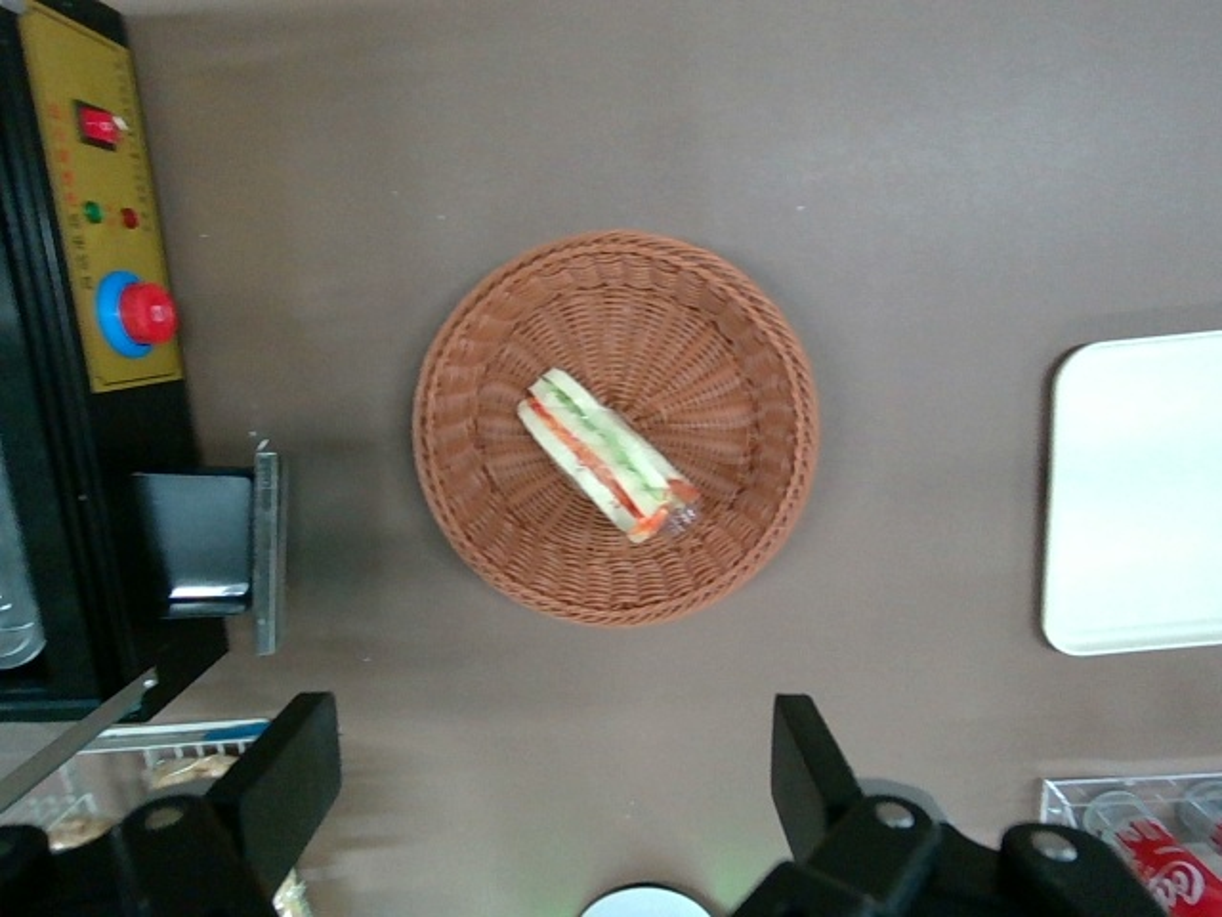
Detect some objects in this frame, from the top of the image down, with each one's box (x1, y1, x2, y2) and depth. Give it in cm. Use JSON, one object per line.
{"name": "brown wicker basket", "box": [414, 231, 817, 627], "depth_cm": 55.8}
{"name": "white rectangular tray", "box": [1043, 332, 1222, 655], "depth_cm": 61.1}
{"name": "wrapped sandwich", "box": [517, 369, 699, 543], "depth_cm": 49.4}
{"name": "white wire basket", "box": [0, 718, 311, 917], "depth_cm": 67.1}
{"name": "wrapped sandwich", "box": [145, 755, 313, 917], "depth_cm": 65.7}
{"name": "red soda bottle", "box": [1083, 791, 1222, 917], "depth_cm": 61.8}

